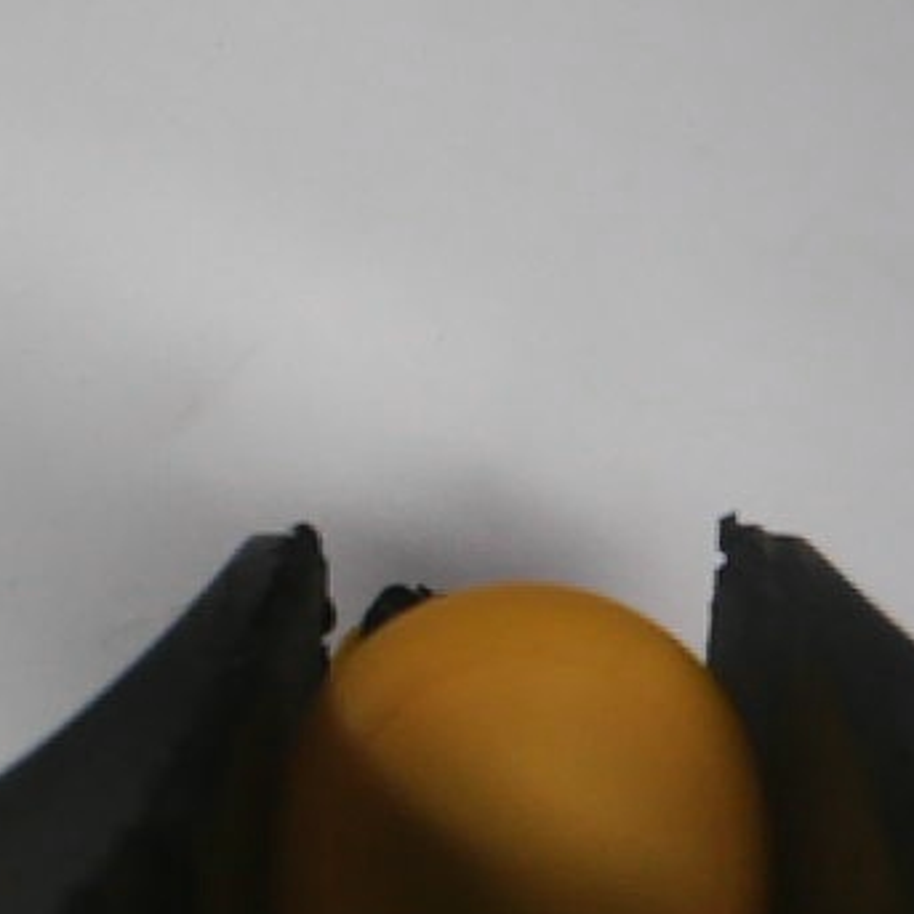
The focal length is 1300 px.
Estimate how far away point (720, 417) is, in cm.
19.7
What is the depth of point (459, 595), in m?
0.118
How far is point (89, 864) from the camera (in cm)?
6.8
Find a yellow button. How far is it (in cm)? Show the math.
Location: (526, 798)
Endpoints: (289, 803), (758, 803)
Size in the image = 758 − 289 = 469 px
True size ≈ 3.8 cm
Distance from the camera = focal length × true size ÷ size in the image = 1300 × 3.8 ÷ 469 = 10.5 cm
